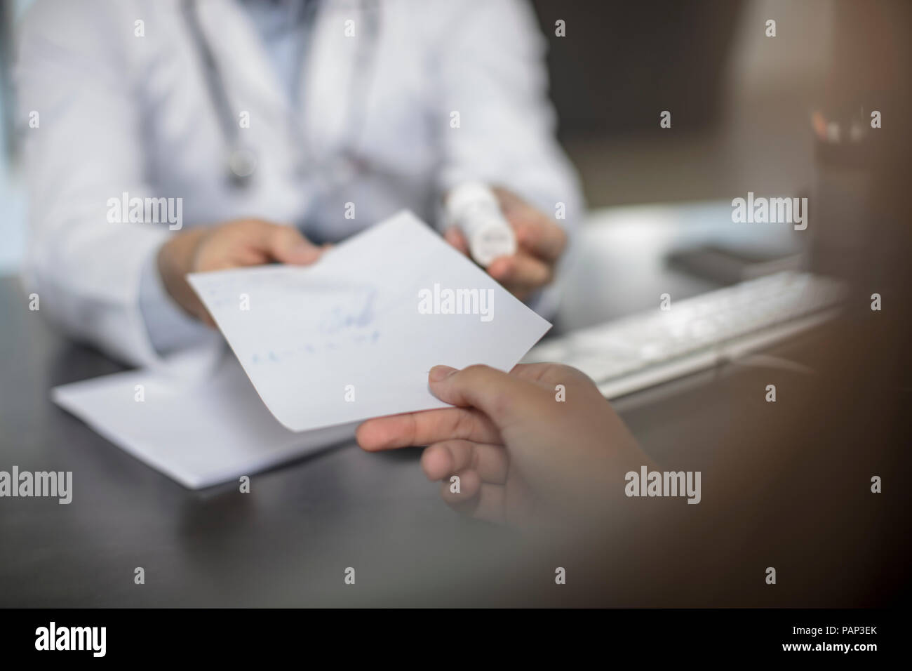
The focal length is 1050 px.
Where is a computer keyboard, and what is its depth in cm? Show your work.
Position in the image: (695, 331)
Endpoints: (525, 361), (842, 290)
Span in the image = sqrt((842 - 525)^2 + (361 - 290)^2) = 325 px
Actual span ≈ 27.0 cm
Distance from the camera = focal length * actual span / span in the image = 1050 * 27.0 / 325 = 87.2 cm
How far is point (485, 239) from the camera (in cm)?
78.5
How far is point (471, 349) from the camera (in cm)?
67.7
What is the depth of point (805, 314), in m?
0.881
